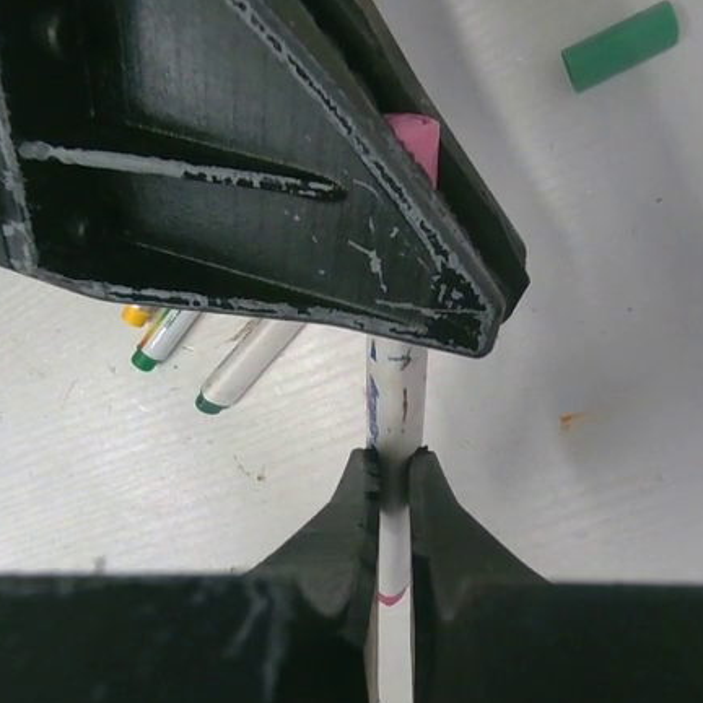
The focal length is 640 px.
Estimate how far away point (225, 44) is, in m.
0.092
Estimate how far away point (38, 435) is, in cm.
26.4
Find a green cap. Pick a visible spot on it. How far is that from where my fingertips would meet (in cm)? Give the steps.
Where the fingertips would meet: at (398, 465), depth ≈ 14.9 cm
Green cap: at (632, 43), depth ≈ 17.5 cm
Forward = object depth − fingertip depth = 17.5 − 14.9 = 2.6 cm
Right of the fingertips ≈ 6.5 cm
Down from the fingertips ≈ -11.4 cm
Distance = √(forward² + right² + down²) = √(2.6² + 6.5² + (-11.4)²) = 13.4 cm
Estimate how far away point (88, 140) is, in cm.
9.8
